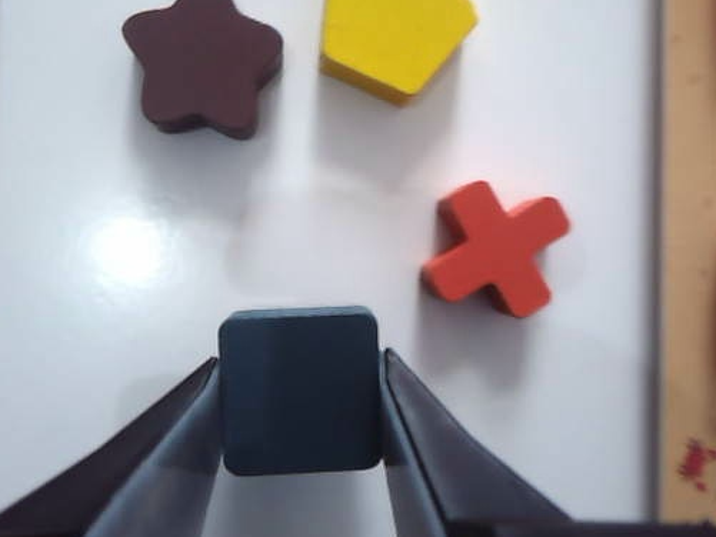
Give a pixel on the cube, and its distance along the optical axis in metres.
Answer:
(300, 390), 0.111 metres

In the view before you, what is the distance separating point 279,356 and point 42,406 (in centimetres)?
7.5

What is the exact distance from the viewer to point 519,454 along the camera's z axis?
17.0 centimetres

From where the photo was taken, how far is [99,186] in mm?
153

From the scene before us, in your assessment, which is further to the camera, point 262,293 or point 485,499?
point 262,293

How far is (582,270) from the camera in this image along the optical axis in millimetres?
170

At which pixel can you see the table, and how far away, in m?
(305,217), 0.160 m

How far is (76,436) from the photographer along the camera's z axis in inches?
6.05

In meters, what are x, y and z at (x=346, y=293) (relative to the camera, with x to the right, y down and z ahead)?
(-0.003, 0.006, 0.162)

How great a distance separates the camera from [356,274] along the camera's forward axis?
0.16m

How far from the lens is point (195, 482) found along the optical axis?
9.6 cm

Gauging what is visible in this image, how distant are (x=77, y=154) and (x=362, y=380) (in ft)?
0.30

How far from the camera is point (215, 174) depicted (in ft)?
0.51

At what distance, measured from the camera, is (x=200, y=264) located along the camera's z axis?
0.16 metres

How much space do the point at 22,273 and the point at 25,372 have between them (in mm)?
23

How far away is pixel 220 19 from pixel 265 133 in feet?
0.09

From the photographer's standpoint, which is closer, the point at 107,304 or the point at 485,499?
the point at 485,499

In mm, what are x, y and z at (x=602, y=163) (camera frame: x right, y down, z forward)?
(63, -27, 169)
